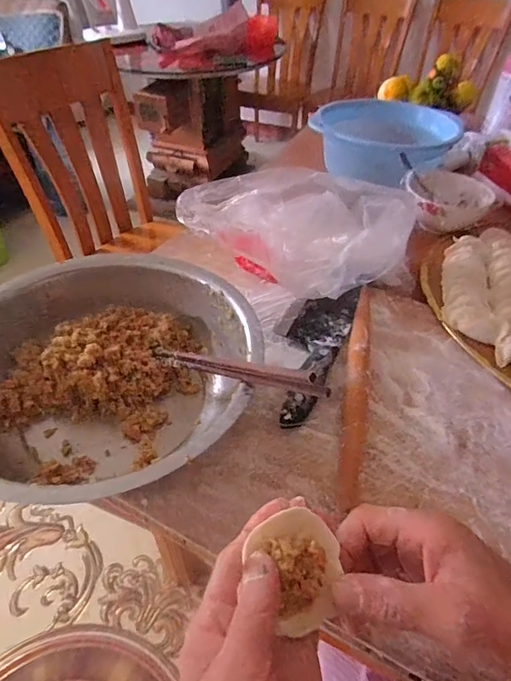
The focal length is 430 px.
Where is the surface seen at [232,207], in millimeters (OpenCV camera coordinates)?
(-32, -187, 615)

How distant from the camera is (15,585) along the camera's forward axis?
0.98 m

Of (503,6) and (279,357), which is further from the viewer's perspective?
(503,6)

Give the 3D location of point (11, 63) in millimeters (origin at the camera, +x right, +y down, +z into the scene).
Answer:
(-517, -589, 922)

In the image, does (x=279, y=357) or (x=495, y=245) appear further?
(x=495, y=245)

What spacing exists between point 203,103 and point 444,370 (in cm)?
194.3

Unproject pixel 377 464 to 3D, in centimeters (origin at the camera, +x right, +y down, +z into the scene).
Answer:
(11.1, 11.3, 39.5)

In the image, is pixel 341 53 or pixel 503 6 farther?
pixel 341 53

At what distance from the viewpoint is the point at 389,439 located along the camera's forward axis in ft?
1.36

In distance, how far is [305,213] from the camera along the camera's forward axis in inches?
25.81

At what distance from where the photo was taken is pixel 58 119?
3.471ft

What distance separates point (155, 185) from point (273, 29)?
86.2 centimetres

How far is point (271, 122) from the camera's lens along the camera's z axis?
8.440ft

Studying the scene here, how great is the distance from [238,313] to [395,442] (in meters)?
0.20

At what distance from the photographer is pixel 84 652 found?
0.89 m

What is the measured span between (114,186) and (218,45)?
949 mm

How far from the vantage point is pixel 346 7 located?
2112mm

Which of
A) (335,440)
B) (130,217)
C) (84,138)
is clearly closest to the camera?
(335,440)

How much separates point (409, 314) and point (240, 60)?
1.74 meters

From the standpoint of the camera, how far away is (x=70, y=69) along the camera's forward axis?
104.1cm

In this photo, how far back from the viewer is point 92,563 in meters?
1.03

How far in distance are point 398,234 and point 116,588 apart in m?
0.96

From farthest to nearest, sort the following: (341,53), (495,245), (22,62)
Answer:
1. (341,53)
2. (22,62)
3. (495,245)
